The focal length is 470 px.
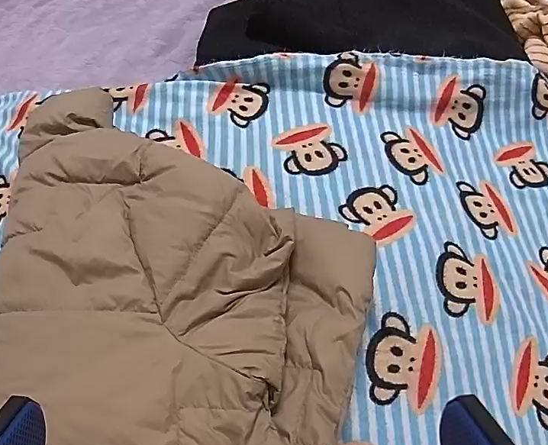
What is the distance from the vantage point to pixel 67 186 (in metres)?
0.381

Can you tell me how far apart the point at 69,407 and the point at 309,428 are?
0.161 m

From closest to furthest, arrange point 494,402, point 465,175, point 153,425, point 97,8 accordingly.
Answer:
point 153,425 < point 494,402 < point 465,175 < point 97,8

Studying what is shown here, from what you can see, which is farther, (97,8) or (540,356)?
(97,8)

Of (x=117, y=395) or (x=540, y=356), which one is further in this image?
(x=540, y=356)

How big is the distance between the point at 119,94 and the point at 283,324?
1.325 ft

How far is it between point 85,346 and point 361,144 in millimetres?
399

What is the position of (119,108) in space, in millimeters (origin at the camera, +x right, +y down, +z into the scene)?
(-197, -151, 584)

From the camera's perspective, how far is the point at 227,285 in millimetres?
348

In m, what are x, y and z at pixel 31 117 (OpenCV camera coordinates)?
(-0.252, -0.117, 0.448)

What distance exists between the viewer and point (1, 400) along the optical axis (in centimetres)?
28.2

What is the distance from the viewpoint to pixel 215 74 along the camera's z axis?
1.963ft

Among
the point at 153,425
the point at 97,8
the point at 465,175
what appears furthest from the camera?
the point at 97,8

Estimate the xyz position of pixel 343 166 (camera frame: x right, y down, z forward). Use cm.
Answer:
(8.0, -6.5, 54.7)

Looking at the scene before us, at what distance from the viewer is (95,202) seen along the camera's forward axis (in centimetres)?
37.2

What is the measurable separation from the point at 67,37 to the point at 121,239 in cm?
57.2

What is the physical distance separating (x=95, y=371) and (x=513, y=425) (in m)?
0.359

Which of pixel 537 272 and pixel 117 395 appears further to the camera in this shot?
pixel 537 272

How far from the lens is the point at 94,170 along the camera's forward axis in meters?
0.390

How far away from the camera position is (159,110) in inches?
22.89

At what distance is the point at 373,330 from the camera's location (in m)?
0.424

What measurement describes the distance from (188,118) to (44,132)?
19.4 cm

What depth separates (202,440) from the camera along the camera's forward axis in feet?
0.897
